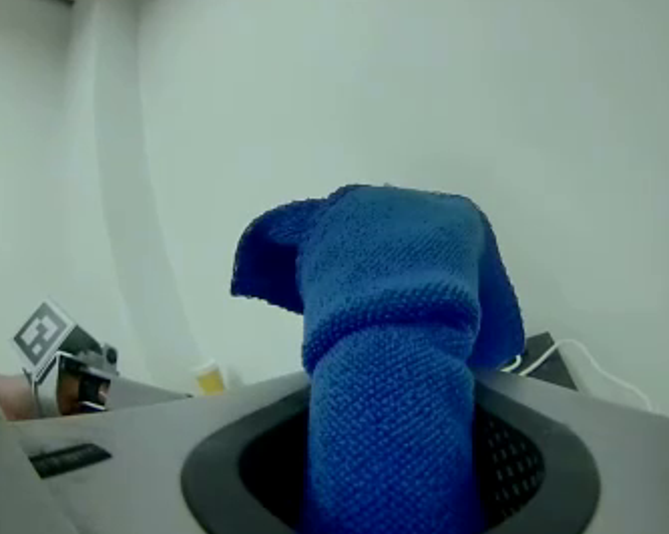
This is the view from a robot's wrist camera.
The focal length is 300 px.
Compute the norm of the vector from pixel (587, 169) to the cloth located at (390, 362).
roughly 97.9 centimetres
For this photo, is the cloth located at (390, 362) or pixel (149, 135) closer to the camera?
the cloth located at (390, 362)
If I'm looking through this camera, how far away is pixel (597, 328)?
roughly 73.8 centimetres
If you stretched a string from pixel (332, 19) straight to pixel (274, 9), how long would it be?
roughly 29.5 centimetres
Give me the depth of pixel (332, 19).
roughly 89.2 centimetres
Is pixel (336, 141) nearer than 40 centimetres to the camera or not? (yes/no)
no
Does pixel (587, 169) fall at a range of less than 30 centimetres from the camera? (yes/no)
no
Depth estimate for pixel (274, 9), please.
roughly 98.1 centimetres
